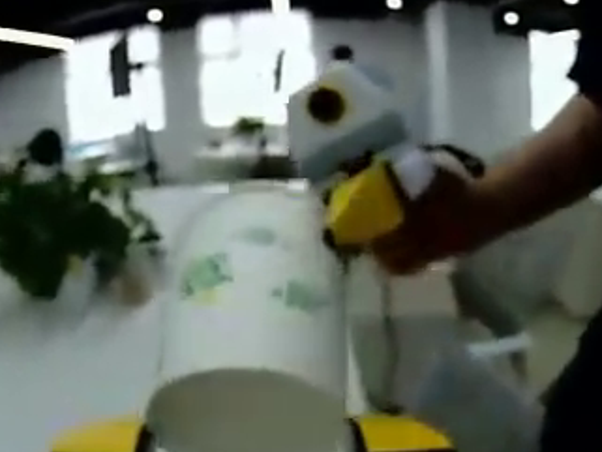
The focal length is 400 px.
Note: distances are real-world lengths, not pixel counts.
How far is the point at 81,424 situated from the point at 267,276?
49.1cm

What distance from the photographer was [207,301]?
104mm

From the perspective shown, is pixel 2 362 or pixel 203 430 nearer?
pixel 203 430

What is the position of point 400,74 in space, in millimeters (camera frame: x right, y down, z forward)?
(1398, -2054, 5062)

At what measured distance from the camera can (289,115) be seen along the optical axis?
259 millimetres

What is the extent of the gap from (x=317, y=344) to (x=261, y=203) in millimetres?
58

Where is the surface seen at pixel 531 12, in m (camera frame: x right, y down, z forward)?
(3.161, -2.818, 4.091)

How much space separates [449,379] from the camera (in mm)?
382

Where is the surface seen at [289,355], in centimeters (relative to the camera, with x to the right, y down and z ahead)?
(-0.2, 3.0, 9.1)

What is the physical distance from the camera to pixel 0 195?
24.67 inches

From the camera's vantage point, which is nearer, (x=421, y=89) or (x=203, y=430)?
(x=203, y=430)

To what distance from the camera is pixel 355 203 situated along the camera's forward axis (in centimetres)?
14.9

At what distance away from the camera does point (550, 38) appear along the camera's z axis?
413.6 cm

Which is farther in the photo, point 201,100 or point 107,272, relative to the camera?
point 201,100

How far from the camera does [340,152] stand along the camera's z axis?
0.252m

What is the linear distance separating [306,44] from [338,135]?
5273 millimetres

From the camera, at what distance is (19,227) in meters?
0.588

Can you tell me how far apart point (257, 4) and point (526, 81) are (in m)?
3.657

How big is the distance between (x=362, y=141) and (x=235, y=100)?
5.209 meters

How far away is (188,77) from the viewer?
5.020m

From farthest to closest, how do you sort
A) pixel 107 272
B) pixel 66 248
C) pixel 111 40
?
pixel 111 40
pixel 107 272
pixel 66 248

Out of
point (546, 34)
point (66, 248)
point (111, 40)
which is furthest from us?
point (111, 40)

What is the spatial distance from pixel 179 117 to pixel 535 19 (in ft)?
16.664
